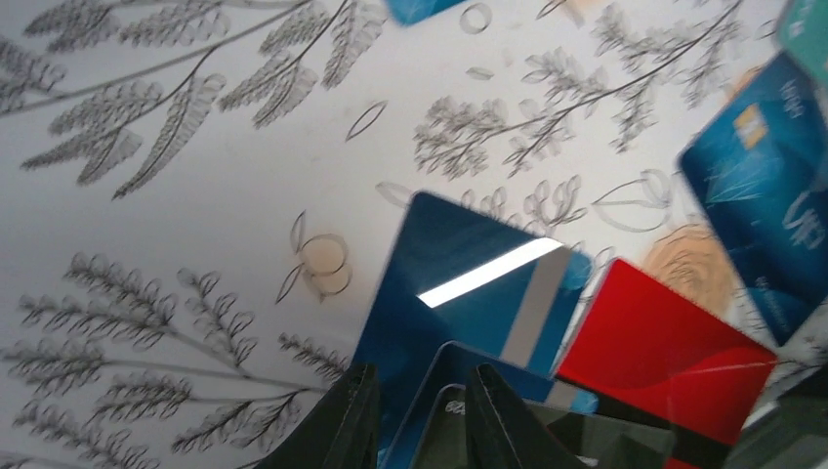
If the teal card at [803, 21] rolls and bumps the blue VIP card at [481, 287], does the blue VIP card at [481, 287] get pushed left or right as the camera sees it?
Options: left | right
left
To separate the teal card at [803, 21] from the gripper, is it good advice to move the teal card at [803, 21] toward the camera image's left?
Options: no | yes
no
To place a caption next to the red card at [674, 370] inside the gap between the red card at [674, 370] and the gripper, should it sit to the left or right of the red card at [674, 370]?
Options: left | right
left
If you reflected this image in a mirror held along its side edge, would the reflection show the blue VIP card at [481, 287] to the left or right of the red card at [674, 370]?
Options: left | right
right
